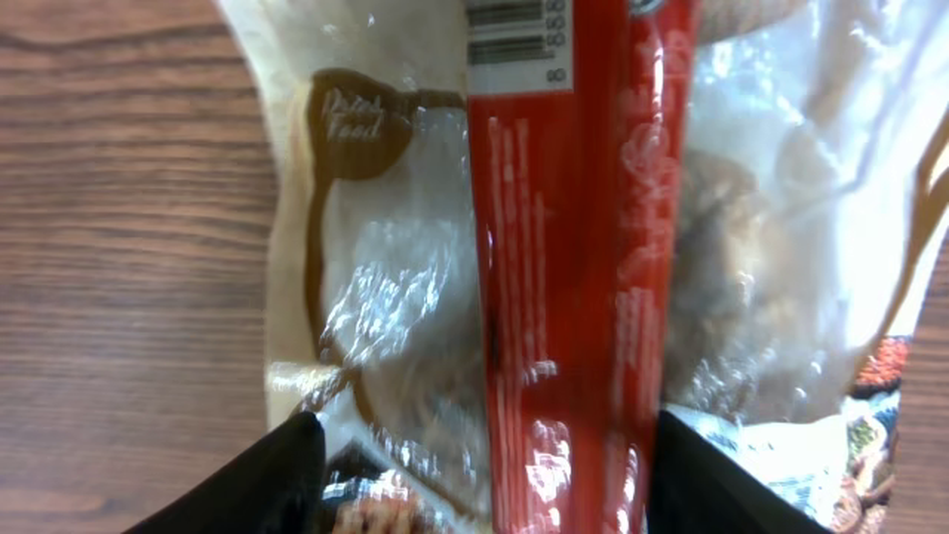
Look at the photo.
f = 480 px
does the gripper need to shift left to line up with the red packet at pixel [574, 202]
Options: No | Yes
No
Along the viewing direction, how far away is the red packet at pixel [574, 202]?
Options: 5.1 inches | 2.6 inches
2.6 inches
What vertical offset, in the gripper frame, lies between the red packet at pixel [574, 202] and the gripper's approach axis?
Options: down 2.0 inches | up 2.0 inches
up 2.0 inches
